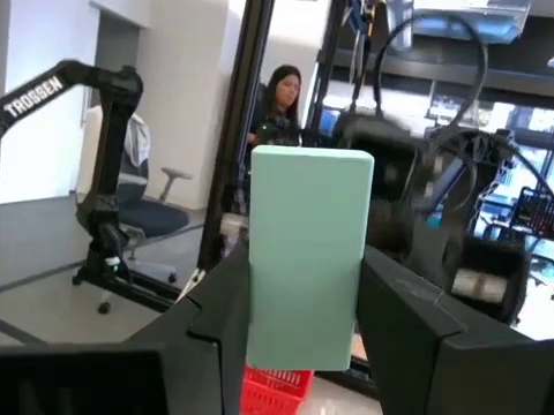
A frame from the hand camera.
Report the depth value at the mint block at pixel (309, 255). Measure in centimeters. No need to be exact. About 10 cm.
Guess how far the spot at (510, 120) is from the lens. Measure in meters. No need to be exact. About 3.75 m.
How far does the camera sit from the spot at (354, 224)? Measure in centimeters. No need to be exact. About 10 cm.
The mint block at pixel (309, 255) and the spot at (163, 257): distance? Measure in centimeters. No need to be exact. About 262 cm.
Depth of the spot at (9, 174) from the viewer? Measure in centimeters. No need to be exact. About 328 cm.
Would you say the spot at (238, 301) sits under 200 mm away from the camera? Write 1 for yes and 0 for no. 1
